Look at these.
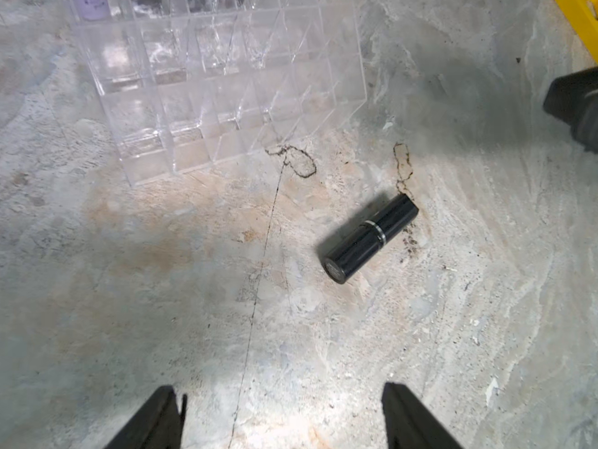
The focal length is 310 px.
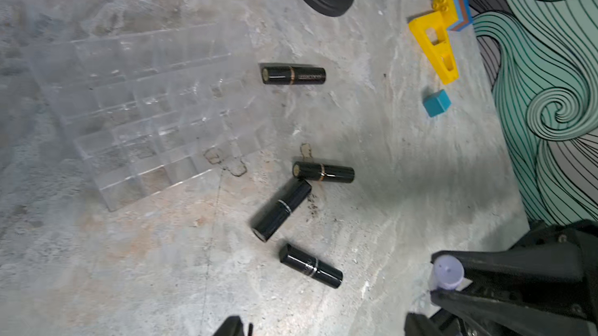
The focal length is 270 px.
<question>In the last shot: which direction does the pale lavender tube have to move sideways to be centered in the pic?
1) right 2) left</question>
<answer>2</answer>
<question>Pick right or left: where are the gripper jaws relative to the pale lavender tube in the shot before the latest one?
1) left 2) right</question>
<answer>2</answer>
